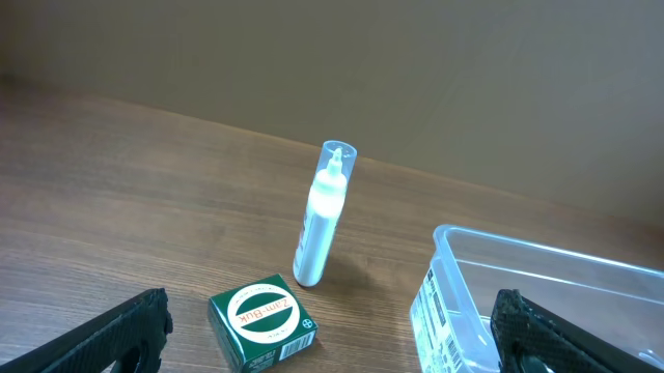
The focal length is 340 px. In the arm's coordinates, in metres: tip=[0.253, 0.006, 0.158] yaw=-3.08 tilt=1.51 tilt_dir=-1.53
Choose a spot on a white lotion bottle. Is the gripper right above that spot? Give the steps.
White lotion bottle: pixel (328, 190)
Spot straight below the gripper: below the image
Offset right in the image ≈ 0.013 m
Offset up in the image ≈ 0.183 m
Image right, in the arm's axes = (cos(yaw), sin(yaw)) = (cos(-3.08), sin(-3.08)) = (-0.998, -0.062)
Image up, in the arm's axes = (-sin(yaw), cos(yaw)) = (0.062, -0.998)
Move = offset right × image right + offset up × image up = 0.013 × (-0.998, -0.062) + 0.183 × (0.062, -0.998) = (-0.002, -0.183) m
Goal = tip + move = (0.253, 0.006) + (-0.002, -0.183) = (0.251, -0.177) m
Distance to move = √((-0.002)² + (-0.183)²) = 0.183 m
Lined up (within 0.02 m)? 0.183 ≥ 0.02, so no
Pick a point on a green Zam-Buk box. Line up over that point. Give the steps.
Green Zam-Buk box: pixel (264, 325)
Spot straight below the gripper: below the image
Offset right in the image ≈ -0.016 m
Offset up in the image ≈ 0.103 m
Image right, in the arm's axes = (cos(yaw), sin(yaw)) = (cos(-3.08), sin(-3.08)) = (-0.998, -0.062)
Image up, in the arm's axes = (-sin(yaw), cos(yaw)) = (0.062, -0.998)
Move = offset right × image right + offset up × image up = -0.016 × (-0.998, -0.062) + 0.103 × (0.062, -0.998) = (0.022, -0.102) m
Goal = tip + move = (0.253, 0.006) + (0.022, -0.102) = (0.275, -0.096) m
Distance to move = √(0.022² + (-0.102)²) = 0.104 m
Lined up before the move (within 0.02 m)? 0.104 ≥ 0.02, so no
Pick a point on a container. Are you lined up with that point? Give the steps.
Container: pixel (603, 293)
Spot straight below the gripper: below the image
Offset right in the image ≈ 0.289 m
Offset up in the image ≈ 0.157 m
Image right, in the arm's axes = (cos(yaw), sin(yaw)) = (cos(-3.08), sin(-3.08)) = (-0.998, -0.062)
Image up, in the arm's axes = (-sin(yaw), cos(yaw)) = (0.062, -0.998)
Move = offset right × image right + offset up × image up = 0.289 × (-0.998, -0.062) + 0.157 × (0.062, -0.998) = (-0.279, -0.175) m
Goal = tip + move = (0.253, 0.006) + (-0.279, -0.175) = (-0.026, -0.169) m
Distance to move = √((-0.279)² + (-0.175)²) = 0.329 m
Lined up (within 0.02 m)? 0.329 ≥ 0.02, so no
